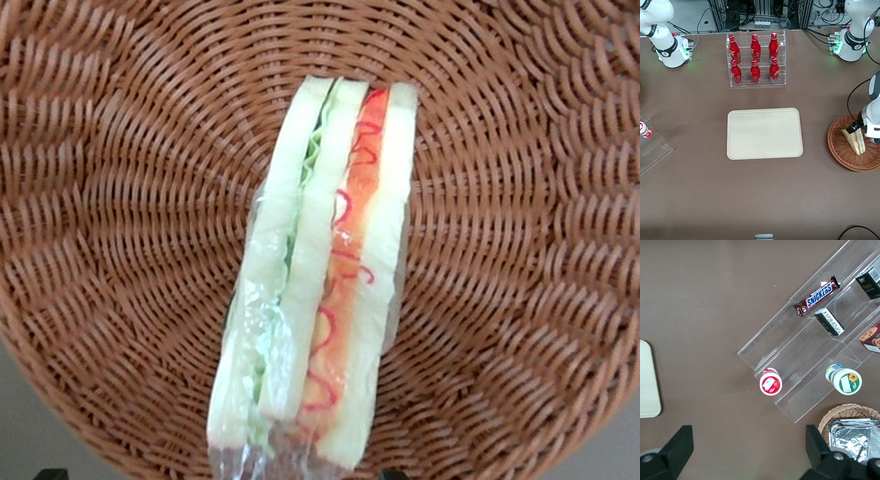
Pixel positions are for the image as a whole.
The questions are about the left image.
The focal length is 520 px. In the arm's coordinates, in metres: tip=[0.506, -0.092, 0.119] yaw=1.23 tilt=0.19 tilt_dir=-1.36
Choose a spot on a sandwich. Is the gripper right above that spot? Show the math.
Sandwich: at (317, 290)
Going straight down, the gripper lands at: (227, 477)
Error right in the image ~ 0.026 m
Error up in the image ~ 0.056 m
Image right, in the arm's axes = (cos(yaw), sin(yaw)) = (cos(1.23), sin(1.23)) = (0.334, 0.942)
Image up, in the arm's axes = (-sin(yaw), cos(yaw)) = (-0.942, 0.334)
Move = error right * image right + error up * image up = 0.026 * (0.334, 0.942) + 0.056 * (-0.942, 0.334) = (-0.044, 0.043) m
Target = tip + move = (0.506, -0.092) + (-0.044, 0.043) = (0.462, -0.049) m
Distance to move = sqrt((-0.044)**2 + 0.043**2) = 0.062 m
Lined up (within 0.02 m)? 0.062 >= 0.02, so no
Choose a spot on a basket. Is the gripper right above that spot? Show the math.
Basket: at (76, 223)
Going straight down, the gripper lands at: (227, 477)
Error right in the image ~ -0.099 m
Error up in the image ~ 0.069 m
Image right, in the arm's axes = (cos(yaw), sin(yaw)) = (cos(1.23), sin(1.23)) = (0.334, 0.942)
Image up, in the arm's axes = (-sin(yaw), cos(yaw)) = (-0.942, 0.334)
Move = error right * image right + error up * image up = -0.099 * (0.334, 0.942) + 0.069 * (-0.942, 0.334) = (-0.098, -0.070) m
Target = tip + move = (0.506, -0.092) + (-0.098, -0.070) = (0.408, -0.162) m
Distance to move = sqrt((-0.098)**2 + (-0.070)**2) = 0.120 m
Lined up (within 0.02 m)? 0.120 >= 0.02, so no
